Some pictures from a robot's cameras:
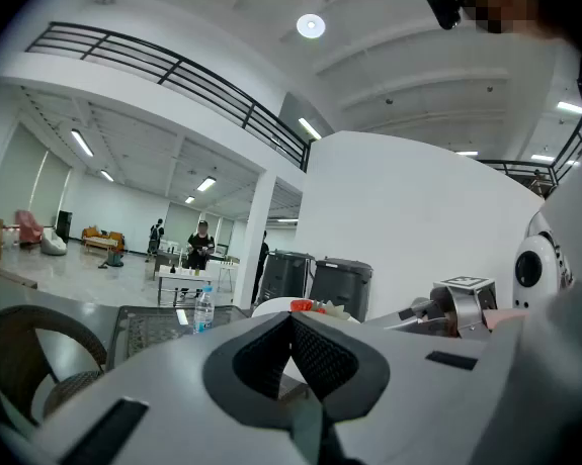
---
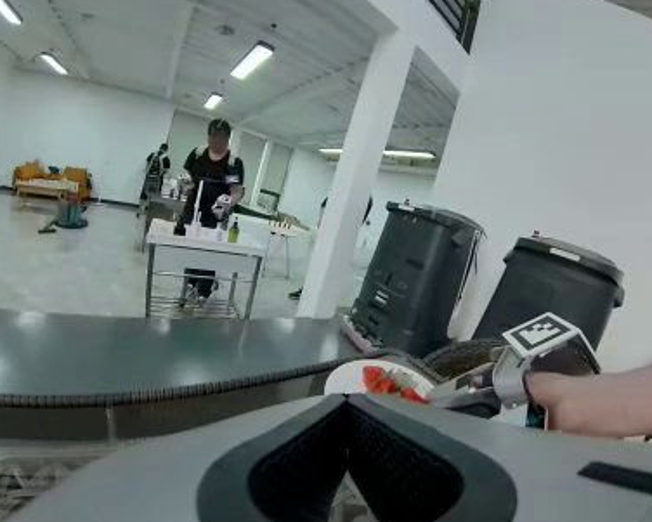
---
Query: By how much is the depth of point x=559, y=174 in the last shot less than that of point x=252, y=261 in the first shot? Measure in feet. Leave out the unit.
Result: 2.7
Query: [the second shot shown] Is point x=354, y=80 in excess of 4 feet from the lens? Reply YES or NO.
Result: YES
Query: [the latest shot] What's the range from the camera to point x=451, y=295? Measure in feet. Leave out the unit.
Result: 4.8
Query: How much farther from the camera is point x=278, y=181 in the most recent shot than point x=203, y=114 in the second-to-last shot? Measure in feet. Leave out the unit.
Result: 13.3
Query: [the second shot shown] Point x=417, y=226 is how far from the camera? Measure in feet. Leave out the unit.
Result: 4.8
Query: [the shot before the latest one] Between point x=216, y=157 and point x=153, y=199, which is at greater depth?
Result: point x=153, y=199
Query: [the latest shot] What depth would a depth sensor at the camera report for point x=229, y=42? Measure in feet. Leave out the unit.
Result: 8.1
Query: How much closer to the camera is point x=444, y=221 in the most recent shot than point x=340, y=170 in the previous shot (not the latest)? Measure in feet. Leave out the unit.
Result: 4.0
